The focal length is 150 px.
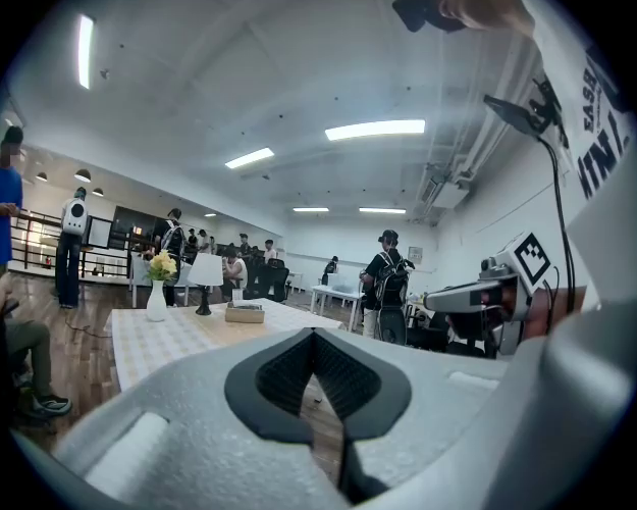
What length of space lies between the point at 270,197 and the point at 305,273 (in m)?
3.243

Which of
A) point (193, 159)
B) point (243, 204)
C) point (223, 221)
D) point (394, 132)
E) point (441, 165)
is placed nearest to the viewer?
point (394, 132)

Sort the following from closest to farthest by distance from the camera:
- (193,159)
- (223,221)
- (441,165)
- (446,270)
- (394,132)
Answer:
(394,132), (441,165), (193,159), (446,270), (223,221)

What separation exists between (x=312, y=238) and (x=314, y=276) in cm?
152.4

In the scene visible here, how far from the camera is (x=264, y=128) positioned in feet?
8.128

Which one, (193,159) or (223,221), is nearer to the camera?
(193,159)

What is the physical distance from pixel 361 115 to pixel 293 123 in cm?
125.1

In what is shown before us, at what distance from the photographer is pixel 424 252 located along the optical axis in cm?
463.7

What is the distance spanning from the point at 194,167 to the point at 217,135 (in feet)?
3.188

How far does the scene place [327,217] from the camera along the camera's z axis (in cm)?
584.1

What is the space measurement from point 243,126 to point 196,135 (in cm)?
128.2

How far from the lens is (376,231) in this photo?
205.28 inches

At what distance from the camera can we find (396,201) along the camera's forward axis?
14.080ft

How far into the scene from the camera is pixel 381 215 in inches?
203.81

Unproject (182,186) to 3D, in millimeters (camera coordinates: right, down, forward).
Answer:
(-3099, -1582, 2660)

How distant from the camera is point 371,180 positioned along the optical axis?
3.561m

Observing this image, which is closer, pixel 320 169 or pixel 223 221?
pixel 320 169

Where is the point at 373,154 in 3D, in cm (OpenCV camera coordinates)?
(112.7, -204.3, 272.2)

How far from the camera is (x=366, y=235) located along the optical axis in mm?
5326

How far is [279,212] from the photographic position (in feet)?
19.761

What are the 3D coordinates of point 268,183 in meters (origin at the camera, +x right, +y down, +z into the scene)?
(-1.564, -2.268, 4.458)

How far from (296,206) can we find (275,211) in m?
0.825

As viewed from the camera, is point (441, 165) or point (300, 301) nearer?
point (441, 165)
